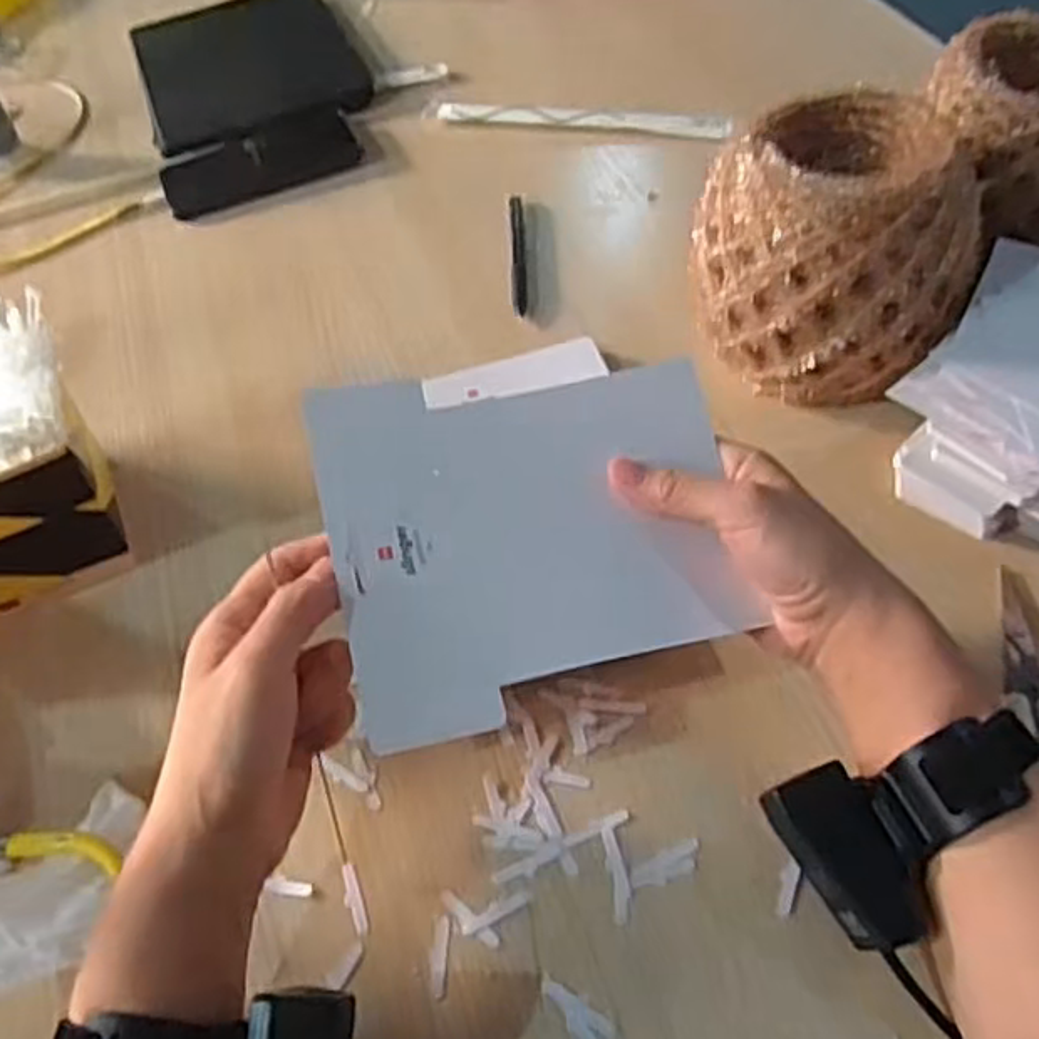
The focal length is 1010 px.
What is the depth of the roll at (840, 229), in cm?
57.4
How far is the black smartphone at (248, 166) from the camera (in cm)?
81.8
